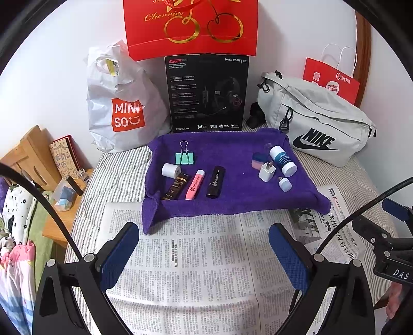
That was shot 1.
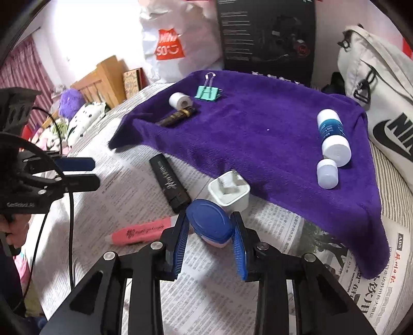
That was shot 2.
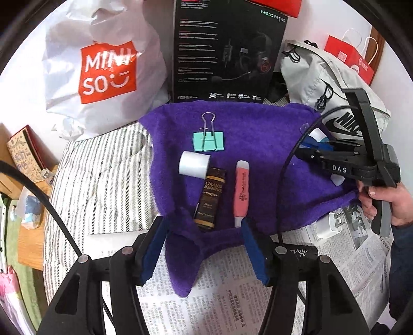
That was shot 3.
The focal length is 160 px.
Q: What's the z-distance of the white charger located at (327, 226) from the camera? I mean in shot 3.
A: 0.145 metres.
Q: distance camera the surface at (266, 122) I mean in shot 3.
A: 0.268 metres.
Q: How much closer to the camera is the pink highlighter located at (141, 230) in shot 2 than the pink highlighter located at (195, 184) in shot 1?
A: 0.183 metres.
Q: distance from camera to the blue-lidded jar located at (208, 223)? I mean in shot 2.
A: 0.099 metres.
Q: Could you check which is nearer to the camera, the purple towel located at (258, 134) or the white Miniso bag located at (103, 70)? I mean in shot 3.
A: The white Miniso bag.
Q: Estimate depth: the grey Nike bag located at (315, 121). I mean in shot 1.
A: 0.321 metres.
